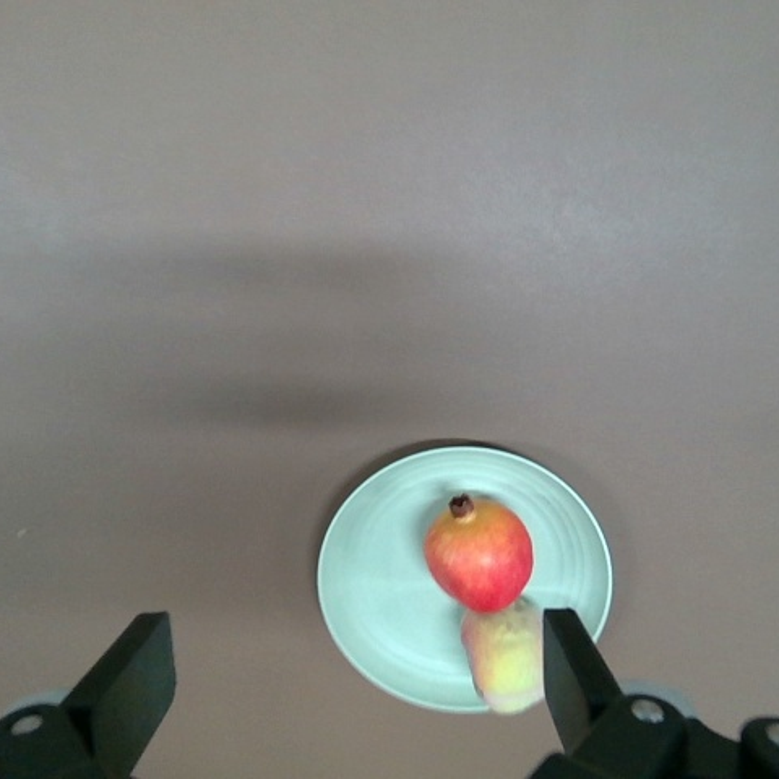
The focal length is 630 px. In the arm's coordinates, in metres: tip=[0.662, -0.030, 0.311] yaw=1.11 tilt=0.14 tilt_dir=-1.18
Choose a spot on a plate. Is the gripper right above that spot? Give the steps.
Plate: at (390, 617)
Going straight down, the gripper lands at: (418, 380)
Offset right in the picture ≈ -0.023 m
Offset up in the picture ≈ -0.196 m
Picture right, in the arm's axes = (cos(yaw), sin(yaw)) = (cos(1.11), sin(1.11)) = (0.445, 0.896)
Picture up, in the arm's axes = (-sin(yaw), cos(yaw)) = (-0.896, 0.445)
Move = offset right * picture right + offset up * picture up = -0.023 * (0.445, 0.896) + (-0.196) * (-0.896, 0.445) = (0.165, -0.108) m
Target = tip + move = (0.662, -0.030) + (0.165, -0.108) = (0.827, -0.138) m
Length of the move = sqrt(0.165^2 + (-0.108)^2) = 0.197 m
Lined up (within 0.02 m)? 0.197 >= 0.02, so no
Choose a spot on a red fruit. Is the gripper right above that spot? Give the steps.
Red fruit: at (477, 542)
Going straight down, the gripper lands at: (418, 380)
Offset right in the picture ≈ 0.043 m
Offset up in the picture ≈ -0.098 m
Picture right, in the arm's axes = (cos(yaw), sin(yaw)) = (cos(1.11), sin(1.11)) = (0.445, 0.896)
Picture up, in the arm's axes = (-sin(yaw), cos(yaw)) = (-0.896, 0.445)
Move = offset right * picture right + offset up * picture up = 0.043 * (0.445, 0.896) + (-0.098) * (-0.896, 0.445) = (0.107, -0.005) m
Target = tip + move = (0.662, -0.030) + (0.107, -0.005) = (0.769, -0.035) m
Length of the move = sqrt(0.107^2 + (-0.005)^2) = 0.107 m
Lined up (within 0.02 m)? 0.107 >= 0.02, so no
